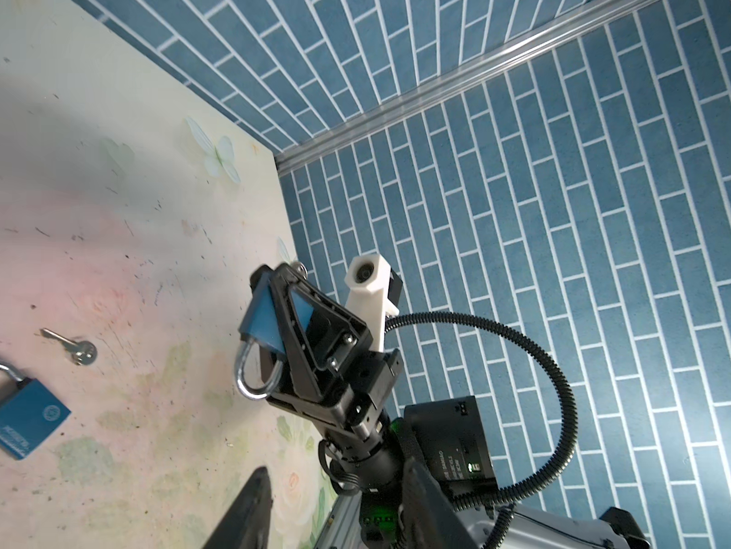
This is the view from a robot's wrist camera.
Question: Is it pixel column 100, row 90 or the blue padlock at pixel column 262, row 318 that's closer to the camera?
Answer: The blue padlock at pixel column 262, row 318

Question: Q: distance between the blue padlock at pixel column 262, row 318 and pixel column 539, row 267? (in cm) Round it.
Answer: About 61 cm

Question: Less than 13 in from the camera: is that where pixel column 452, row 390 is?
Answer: No

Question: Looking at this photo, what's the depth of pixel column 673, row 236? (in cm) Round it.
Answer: About 59 cm

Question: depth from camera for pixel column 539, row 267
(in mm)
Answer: About 640 mm

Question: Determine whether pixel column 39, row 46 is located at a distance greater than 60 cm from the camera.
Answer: No

